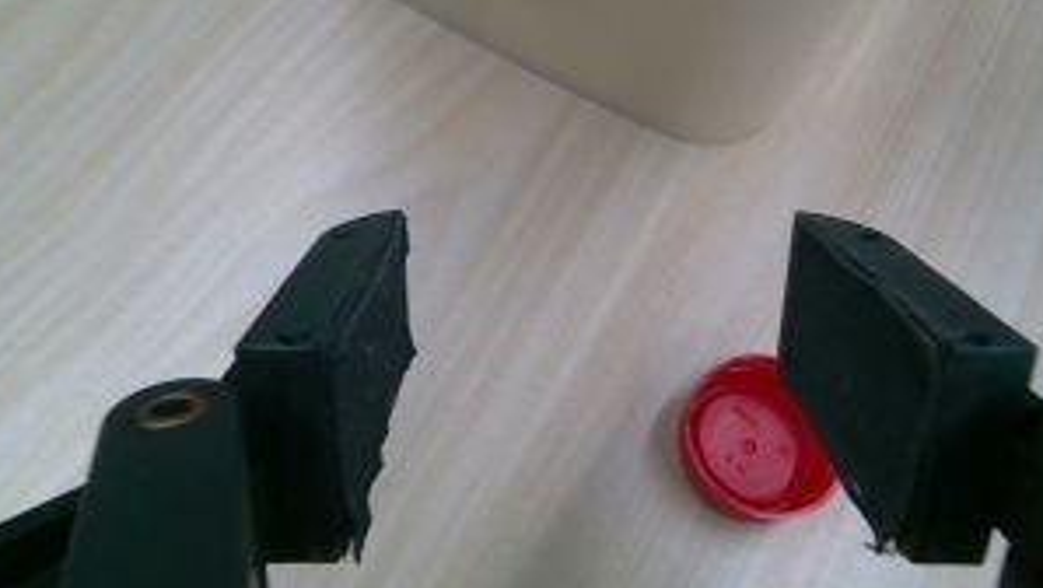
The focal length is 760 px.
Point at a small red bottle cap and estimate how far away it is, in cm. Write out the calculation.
Position in the image: (761, 470)
Edge pixels: (708, 371), (783, 517)
Span in pixels = √((783 - 708)² + (517 - 371)²) = 164 px
Real span ≈ 3.2 cm
Depth = focal length · real span / span in pixels = 760 · 3.2 / 164 = 14.8 cm
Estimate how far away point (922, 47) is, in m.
0.223
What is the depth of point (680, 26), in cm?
17.0
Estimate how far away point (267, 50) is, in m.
0.211
